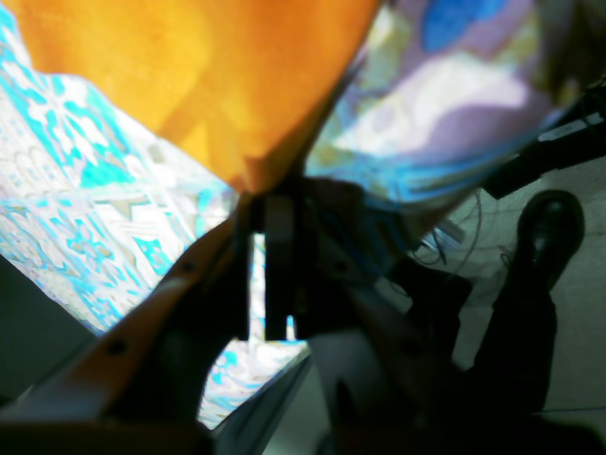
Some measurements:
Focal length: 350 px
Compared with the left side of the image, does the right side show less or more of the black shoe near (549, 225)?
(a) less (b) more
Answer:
(b)
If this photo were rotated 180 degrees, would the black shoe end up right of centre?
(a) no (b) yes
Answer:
(a)
